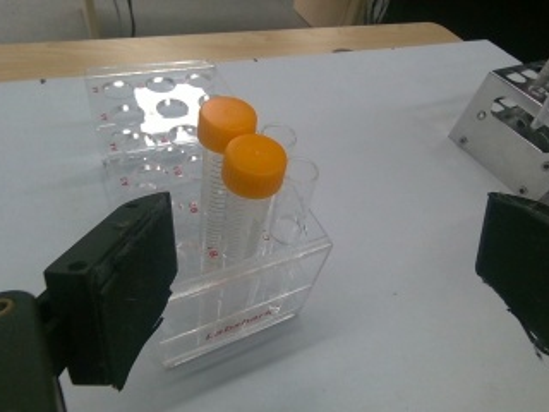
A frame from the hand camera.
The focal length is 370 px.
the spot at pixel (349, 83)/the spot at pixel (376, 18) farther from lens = the spot at pixel (376, 18)
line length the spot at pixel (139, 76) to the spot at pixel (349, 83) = 25 cm
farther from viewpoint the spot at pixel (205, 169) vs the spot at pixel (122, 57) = the spot at pixel (122, 57)
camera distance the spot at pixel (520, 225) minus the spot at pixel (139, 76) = -14 cm
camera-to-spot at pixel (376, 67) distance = 44 cm
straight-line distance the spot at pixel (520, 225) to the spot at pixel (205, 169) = 11 cm
